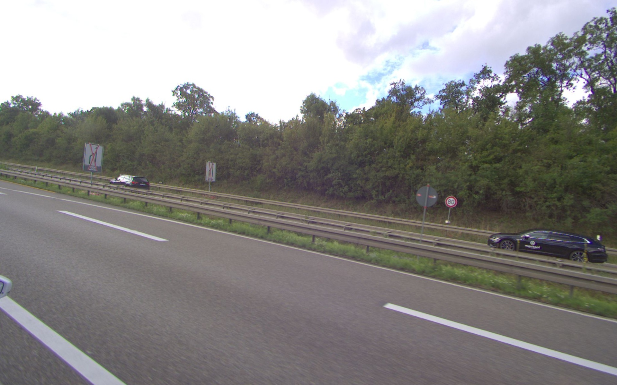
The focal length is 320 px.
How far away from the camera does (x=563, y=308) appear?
6.73 meters

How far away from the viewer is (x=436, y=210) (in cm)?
2498

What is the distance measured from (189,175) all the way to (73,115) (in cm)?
4782

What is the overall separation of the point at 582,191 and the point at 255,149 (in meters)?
29.8

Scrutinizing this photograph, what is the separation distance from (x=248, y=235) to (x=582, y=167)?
22.2 m

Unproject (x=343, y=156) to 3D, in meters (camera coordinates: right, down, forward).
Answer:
(3.07, -3.99, 29.25)

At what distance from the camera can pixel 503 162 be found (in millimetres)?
23400

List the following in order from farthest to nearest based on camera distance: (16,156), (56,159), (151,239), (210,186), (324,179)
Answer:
(16,156)
(56,159)
(210,186)
(324,179)
(151,239)

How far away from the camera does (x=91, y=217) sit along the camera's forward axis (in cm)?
1087

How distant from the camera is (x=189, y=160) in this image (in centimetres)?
3879

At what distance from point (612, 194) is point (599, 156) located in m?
2.64

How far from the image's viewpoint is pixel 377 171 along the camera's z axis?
28378mm

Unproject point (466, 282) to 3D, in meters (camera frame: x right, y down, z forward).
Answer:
(3.96, 1.99, 8.04)

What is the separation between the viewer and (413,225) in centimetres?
2289

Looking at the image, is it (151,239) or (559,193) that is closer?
(151,239)

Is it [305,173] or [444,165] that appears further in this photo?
[305,173]

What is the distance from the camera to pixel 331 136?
33.4 m

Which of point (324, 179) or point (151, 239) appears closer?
point (151, 239)

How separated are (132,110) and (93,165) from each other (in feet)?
134

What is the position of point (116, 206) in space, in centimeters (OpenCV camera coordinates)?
(-977, 28, 1603)

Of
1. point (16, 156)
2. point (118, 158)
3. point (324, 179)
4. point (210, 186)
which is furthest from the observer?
point (16, 156)

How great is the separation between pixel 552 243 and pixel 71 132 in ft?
247

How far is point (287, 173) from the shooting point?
3348cm
